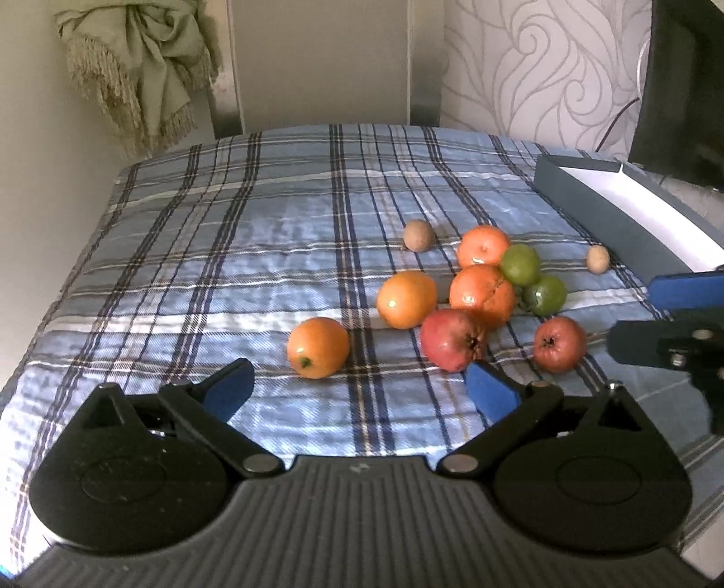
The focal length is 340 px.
<question>Less than 40 cm from the camera: is that where the plaid cloth seen at column 226, row 253 is? Answer 'not visible' if you can't see it.</question>
<answer>Yes</answer>
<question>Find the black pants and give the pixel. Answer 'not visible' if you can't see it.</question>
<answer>not visible</answer>
<question>What depth does the camera see the surface at column 145, row 370 at, in centimetres?</question>
<answer>16.9</answer>
<question>Is the surface at column 351, row 315 further away from the camera than the large red fruit seen at column 454, row 339? Answer 'not visible' if you can't see it.</question>
<answer>Yes</answer>
<question>Length of the straight line joining the surface at column 204, row 542 and the surface at column 399, row 362, in centimetres?</question>
<answer>14.8</answer>
